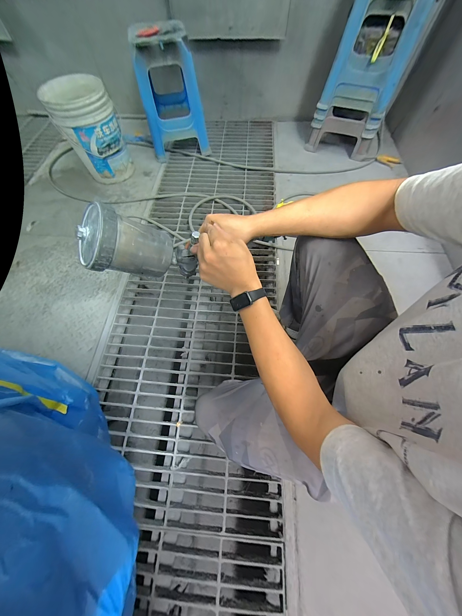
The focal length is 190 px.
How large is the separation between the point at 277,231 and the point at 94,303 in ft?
2.79

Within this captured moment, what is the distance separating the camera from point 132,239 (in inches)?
11.78

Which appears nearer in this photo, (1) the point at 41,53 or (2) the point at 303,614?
(2) the point at 303,614

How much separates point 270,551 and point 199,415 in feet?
1.48

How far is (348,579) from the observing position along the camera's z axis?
51.3cm

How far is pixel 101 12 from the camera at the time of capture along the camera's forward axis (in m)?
0.99

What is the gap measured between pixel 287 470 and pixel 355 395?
22.2 cm

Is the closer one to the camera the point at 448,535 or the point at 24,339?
the point at 448,535

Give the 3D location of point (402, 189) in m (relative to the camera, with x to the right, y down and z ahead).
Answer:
(0.260, -0.180, 0.296)

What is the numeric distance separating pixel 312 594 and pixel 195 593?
1.015 feet

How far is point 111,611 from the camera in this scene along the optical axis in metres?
0.25

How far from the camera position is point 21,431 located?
244 mm

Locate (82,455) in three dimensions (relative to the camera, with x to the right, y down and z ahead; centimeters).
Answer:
(-23.6, 23.5, 30.9)

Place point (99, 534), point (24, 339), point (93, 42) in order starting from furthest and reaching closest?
point (93, 42) → point (24, 339) → point (99, 534)

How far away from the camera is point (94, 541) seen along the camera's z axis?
0.826 ft

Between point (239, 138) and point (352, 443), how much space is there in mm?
1758

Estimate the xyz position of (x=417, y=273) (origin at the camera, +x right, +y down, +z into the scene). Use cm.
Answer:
(86.4, -16.0, 90.1)

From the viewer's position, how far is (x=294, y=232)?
0.36 m

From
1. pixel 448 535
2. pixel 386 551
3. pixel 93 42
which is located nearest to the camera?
pixel 448 535

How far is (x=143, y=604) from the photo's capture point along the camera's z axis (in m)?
0.52

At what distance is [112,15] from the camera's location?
999 millimetres

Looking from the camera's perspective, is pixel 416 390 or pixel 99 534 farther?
pixel 99 534

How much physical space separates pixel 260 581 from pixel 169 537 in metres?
0.28
